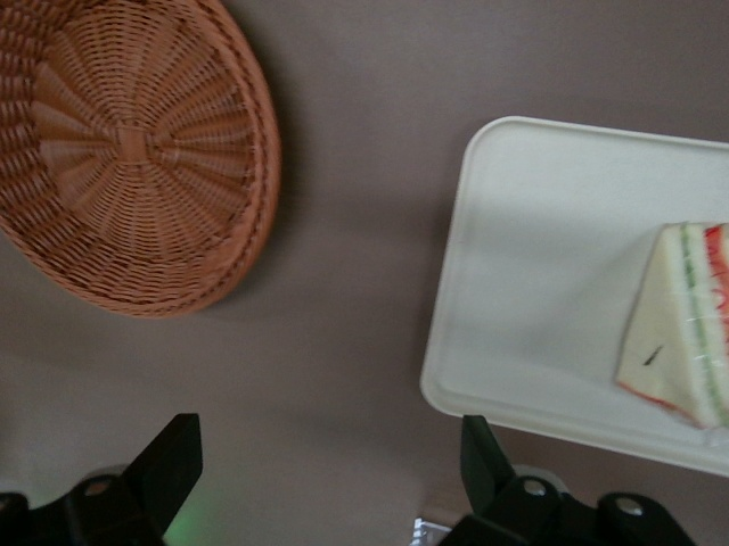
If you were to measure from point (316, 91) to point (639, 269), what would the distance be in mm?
288

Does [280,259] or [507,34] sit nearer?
[507,34]

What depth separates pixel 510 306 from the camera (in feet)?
1.23

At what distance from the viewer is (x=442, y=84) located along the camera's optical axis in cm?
32.7

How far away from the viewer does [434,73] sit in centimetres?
32.6

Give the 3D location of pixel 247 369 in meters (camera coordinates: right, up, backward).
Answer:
(-0.124, -0.093, -0.457)

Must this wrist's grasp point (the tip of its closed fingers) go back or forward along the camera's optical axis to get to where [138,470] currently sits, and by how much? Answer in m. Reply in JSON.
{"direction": "back", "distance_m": 0.050}

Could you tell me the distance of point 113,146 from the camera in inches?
15.29

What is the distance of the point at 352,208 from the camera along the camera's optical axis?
37.4 cm

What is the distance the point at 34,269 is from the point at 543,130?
518mm

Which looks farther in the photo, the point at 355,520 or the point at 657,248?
the point at 355,520

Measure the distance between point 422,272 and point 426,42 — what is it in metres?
0.18

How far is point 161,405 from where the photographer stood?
1.641 feet

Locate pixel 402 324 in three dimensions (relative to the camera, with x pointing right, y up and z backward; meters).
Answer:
(0.032, -0.042, -0.402)

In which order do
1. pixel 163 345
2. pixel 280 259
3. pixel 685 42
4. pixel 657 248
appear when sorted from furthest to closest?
1. pixel 163 345
2. pixel 280 259
3. pixel 657 248
4. pixel 685 42

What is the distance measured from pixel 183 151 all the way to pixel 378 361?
0.26 metres

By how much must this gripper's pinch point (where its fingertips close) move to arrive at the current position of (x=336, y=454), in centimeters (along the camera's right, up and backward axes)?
(-2.1, -13.5, -30.8)

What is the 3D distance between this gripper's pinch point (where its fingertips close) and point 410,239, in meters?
0.23

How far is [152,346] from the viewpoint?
1.553ft

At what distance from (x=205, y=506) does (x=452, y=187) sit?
1.591ft

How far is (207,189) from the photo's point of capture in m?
0.38

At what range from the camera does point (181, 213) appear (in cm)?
39.6

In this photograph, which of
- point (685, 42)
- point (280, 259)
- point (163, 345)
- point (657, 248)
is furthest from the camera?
point (163, 345)

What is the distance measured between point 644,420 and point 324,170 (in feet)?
1.15

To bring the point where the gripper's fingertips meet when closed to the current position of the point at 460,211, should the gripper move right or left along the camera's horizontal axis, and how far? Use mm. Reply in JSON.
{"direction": "right", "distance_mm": 87}

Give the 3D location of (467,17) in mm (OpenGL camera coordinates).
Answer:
(70, 184, -309)
